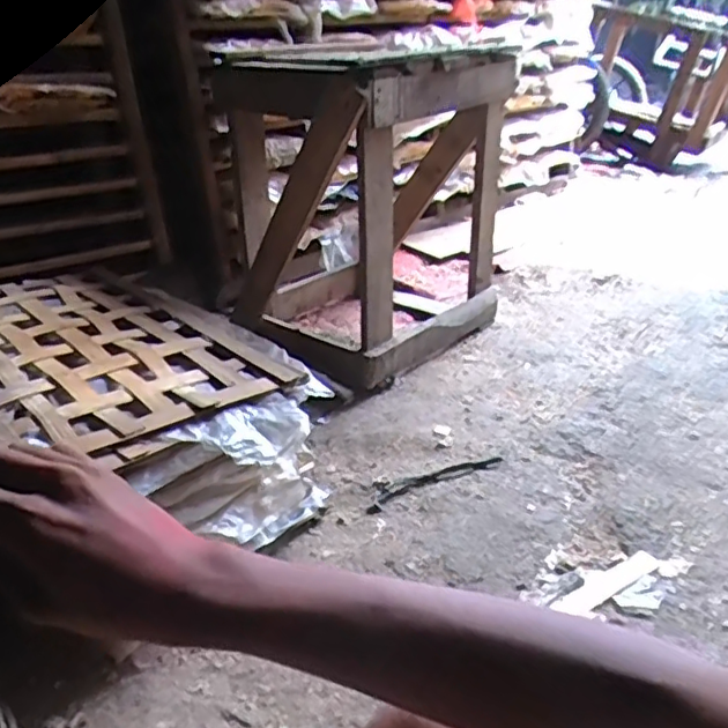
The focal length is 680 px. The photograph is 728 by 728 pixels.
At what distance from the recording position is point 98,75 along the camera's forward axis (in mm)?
1444

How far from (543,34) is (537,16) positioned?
0.077 meters

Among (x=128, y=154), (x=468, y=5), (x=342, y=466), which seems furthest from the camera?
(x=468, y=5)

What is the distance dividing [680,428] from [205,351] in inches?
31.37

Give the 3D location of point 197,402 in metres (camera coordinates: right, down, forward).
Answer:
(-0.189, 0.044, 0.766)

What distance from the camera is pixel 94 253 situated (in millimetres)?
1581

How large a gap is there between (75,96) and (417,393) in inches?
35.73

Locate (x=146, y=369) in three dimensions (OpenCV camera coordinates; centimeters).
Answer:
(-26.9, 0.6, 83.5)

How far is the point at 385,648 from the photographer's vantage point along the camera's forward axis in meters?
0.338

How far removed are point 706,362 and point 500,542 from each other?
28.78 inches

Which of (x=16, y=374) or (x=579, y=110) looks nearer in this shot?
(x=16, y=374)

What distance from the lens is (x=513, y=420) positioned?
122.8 centimetres

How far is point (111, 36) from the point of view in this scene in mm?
1416

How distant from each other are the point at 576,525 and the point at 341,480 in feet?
1.207

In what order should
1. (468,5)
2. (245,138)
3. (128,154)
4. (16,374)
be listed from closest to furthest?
1. (16,374)
2. (245,138)
3. (128,154)
4. (468,5)

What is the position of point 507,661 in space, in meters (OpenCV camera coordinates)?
(0.069, 0.143, 0.324)

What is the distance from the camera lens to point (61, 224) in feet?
5.058

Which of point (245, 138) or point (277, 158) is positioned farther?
point (277, 158)

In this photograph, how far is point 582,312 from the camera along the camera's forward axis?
5.477 feet

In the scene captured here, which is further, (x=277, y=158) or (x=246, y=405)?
(x=277, y=158)

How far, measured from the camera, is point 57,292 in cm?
103.4

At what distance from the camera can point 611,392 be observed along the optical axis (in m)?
1.299

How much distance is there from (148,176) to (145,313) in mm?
719
